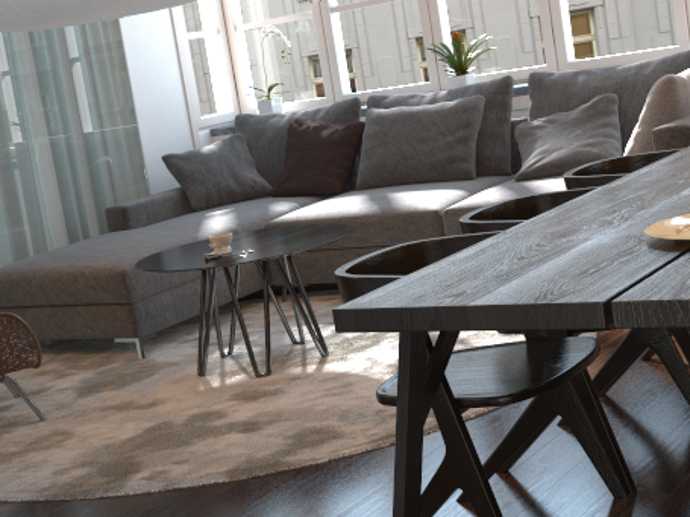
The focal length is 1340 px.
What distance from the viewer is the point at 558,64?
7.03m

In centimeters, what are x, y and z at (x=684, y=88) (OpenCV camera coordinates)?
(135, -68, 550)

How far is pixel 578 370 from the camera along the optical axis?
2914 millimetres

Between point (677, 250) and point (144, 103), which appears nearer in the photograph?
point (677, 250)

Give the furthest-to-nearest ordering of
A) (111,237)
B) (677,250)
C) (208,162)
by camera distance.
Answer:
(208,162)
(111,237)
(677,250)

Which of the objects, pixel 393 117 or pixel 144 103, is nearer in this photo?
pixel 393 117

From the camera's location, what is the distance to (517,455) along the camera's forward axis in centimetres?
351

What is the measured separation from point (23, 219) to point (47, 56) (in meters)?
0.87

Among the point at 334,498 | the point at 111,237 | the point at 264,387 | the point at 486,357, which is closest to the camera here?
the point at 486,357

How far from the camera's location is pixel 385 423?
4143mm

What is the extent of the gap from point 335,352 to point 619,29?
5895 centimetres

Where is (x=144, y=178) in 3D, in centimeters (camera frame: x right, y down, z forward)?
(-112, -45, 741)

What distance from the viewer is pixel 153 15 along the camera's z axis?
7.54 meters

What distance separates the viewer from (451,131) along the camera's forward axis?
6518 mm

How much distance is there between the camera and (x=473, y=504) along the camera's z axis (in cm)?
283

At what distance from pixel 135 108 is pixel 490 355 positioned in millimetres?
4580

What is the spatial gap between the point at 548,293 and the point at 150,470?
1953mm

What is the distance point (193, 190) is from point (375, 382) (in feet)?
8.78

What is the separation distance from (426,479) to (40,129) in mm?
3834

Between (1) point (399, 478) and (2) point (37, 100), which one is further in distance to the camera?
(2) point (37, 100)

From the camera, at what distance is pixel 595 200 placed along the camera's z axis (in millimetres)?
3414

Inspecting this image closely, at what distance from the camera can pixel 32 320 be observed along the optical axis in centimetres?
593

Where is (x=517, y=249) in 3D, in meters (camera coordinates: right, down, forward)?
(0.36, -0.02, 2.89)
